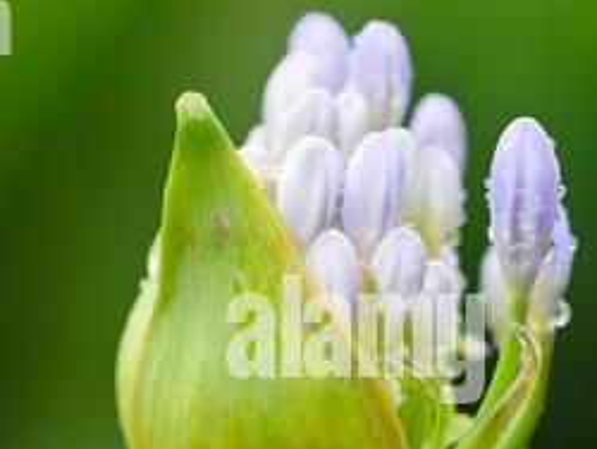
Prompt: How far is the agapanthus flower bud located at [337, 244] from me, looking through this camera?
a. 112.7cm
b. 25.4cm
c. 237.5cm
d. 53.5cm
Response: b

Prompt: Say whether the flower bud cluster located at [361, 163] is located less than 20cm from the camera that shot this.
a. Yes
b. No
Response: b

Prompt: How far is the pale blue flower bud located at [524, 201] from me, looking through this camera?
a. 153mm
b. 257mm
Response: b

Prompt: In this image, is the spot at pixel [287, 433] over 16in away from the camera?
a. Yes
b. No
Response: b

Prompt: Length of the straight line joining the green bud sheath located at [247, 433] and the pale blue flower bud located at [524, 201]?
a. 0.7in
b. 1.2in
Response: b

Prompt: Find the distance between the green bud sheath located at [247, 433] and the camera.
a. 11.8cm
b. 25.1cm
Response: b

